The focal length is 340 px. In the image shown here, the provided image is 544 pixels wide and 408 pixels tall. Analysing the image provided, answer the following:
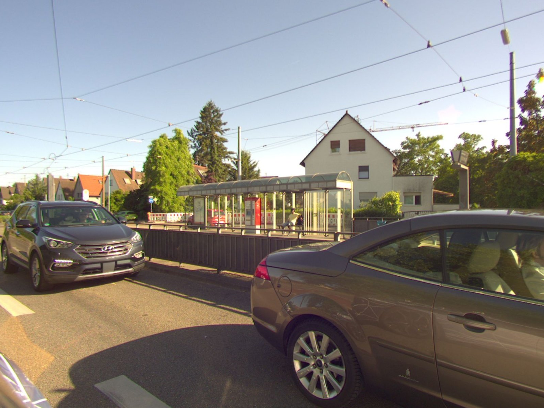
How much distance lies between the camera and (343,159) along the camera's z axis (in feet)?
119

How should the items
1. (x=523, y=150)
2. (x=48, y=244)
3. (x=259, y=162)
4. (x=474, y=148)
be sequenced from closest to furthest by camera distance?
(x=48, y=244)
(x=523, y=150)
(x=474, y=148)
(x=259, y=162)

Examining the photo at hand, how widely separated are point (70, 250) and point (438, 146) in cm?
5762

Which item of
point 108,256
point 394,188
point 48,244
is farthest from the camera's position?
point 394,188

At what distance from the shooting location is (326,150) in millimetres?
36715

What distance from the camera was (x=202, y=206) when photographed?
23067 millimetres

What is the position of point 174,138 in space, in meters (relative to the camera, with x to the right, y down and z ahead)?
(-14.20, -9.23, 49.86)

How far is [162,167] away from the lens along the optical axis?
45.9 meters

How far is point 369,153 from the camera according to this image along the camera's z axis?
35.3 m

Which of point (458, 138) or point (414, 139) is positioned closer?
point (458, 138)

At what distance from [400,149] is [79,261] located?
58.2 meters

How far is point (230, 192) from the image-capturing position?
63.0ft

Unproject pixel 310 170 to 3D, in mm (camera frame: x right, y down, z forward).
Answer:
(4253, -3638, 37232)

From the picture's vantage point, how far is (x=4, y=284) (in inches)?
274

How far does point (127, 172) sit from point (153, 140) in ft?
109

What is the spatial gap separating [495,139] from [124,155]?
26680 millimetres

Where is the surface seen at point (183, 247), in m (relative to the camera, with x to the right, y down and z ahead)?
(-2.04, 0.98, 7.91)

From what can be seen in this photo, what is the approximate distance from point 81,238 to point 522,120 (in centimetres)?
2689

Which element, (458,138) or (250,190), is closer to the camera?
(250,190)

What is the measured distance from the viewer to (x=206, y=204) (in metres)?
23.0

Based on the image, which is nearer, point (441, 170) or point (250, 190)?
point (250, 190)

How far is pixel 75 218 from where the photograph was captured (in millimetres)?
8672

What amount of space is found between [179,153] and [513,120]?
131 ft
